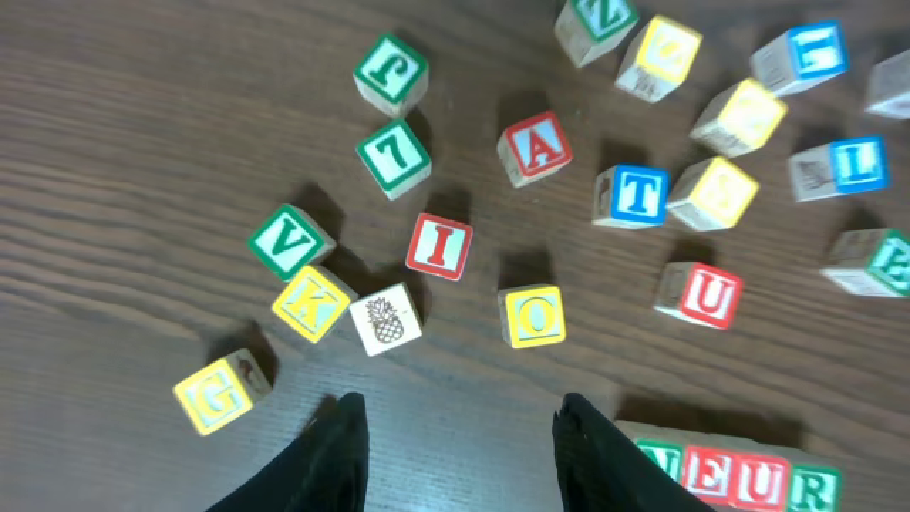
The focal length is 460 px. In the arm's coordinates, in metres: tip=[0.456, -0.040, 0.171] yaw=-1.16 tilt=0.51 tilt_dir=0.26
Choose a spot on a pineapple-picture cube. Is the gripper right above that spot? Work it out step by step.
Pineapple-picture cube: pixel (384, 312)
Spot straight below the gripper: (430, 329)
Gap right in the image: about -0.024 m
Gap up in the image: about 0.012 m
Image right, in the arm's axes = (cos(yaw), sin(yaw)) = (cos(-1.16), sin(-1.16)) = (0.399, -0.917)
Image up, in the arm's axes = (-sin(yaw), cos(yaw)) = (0.917, 0.399)
Move = gap right * image right + gap up * image up = -0.024 * (0.399, -0.917) + 0.012 * (0.917, 0.399) = (0.001, 0.027) m
New position = tip + move = (0.456, -0.040) + (0.001, 0.027) = (0.457, -0.013) m
Distance to move = sqrt(0.001^2 + 0.027^2) = 0.027 m
Lined up (within 0.02 m)? 0.027 >= 0.02, so no
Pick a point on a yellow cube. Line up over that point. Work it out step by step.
Yellow cube: pixel (713, 194)
Spot straight below the gripper: (430, 329)
Gap right in the image: about 0.155 m
Gap up in the image: about 0.078 m
Image right, in the arm's axes = (cos(yaw), sin(yaw)) = (cos(-1.16), sin(-1.16)) = (0.399, -0.917)
Image up, in the arm's axes = (-sin(yaw), cos(yaw)) = (0.917, 0.399)
Move = gap right * image right + gap up * image up = 0.155 * (0.399, -0.917) + 0.078 * (0.917, 0.399) = (0.133, -0.111) m
New position = tip + move = (0.456, -0.040) + (0.133, -0.111) = (0.589, -0.151) m
Distance to move = sqrt(0.133^2 + (-0.111)^2) = 0.173 m
Lined up already (within 0.02 m)? 0.173 >= 0.02, so no
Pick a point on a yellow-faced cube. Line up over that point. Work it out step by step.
Yellow-faced cube: pixel (532, 317)
Spot straight below the gripper: (430, 329)
Gap right in the image: about 0.054 m
Gap up in the image: about 0.009 m
Image right, in the arm's axes = (cos(yaw), sin(yaw)) = (cos(-1.16), sin(-1.16)) = (0.399, -0.917)
Image up, in the arm's axes = (-sin(yaw), cos(yaw)) = (0.917, 0.399)
Move = gap right * image right + gap up * image up = 0.054 * (0.399, -0.917) + 0.009 * (0.917, 0.399) = (0.030, -0.046) m
New position = tip + move = (0.456, -0.040) + (0.030, -0.046) = (0.486, -0.086) m
Distance to move = sqrt(0.030^2 + (-0.046)^2) = 0.055 m
Lined up already (within 0.02 m)? 0.055 >= 0.02, so no
